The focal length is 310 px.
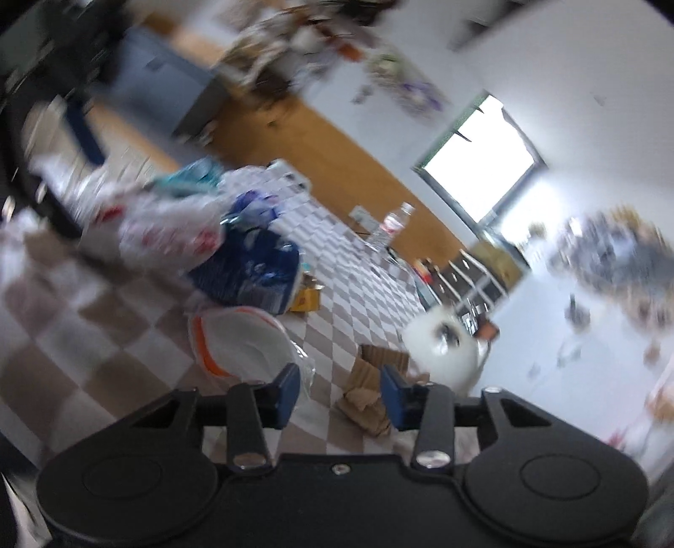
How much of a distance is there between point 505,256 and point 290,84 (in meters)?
1.43

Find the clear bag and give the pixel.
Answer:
(244,341)

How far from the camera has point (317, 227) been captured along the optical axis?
31.22 inches

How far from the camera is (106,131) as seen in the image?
96.3 centimetres

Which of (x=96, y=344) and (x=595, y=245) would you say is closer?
(x=96, y=344)

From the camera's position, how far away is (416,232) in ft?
5.99

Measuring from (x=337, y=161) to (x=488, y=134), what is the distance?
100.5 centimetres

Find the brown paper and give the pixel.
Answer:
[370, 379]

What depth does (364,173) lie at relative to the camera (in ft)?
5.51

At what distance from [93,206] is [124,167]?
1312 millimetres

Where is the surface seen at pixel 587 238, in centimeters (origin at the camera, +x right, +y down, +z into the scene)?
(113.8, -25.6, 113.0)

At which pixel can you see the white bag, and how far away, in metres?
[168, 227], 0.173 metres

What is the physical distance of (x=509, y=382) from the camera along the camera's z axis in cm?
112.2

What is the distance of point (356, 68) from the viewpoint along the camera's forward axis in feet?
4.69

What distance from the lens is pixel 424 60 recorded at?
1418 millimetres

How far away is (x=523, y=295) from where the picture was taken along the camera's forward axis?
1.34 m

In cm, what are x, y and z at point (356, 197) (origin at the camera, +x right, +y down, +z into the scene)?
(6.7, -54.3, 173.0)

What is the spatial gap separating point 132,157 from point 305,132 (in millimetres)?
928

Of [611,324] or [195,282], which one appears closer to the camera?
[195,282]

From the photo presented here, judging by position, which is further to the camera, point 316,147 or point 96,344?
point 316,147
